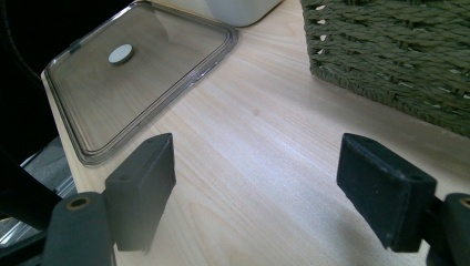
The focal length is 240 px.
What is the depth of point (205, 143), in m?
0.186
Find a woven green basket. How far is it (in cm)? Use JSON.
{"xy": [389, 47], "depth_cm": 12.2}
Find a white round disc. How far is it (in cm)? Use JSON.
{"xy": [121, 53], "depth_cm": 31.8}
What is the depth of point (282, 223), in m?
0.133
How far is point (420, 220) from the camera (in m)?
0.065
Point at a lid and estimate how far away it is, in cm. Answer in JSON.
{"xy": [126, 69], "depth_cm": 29.9}
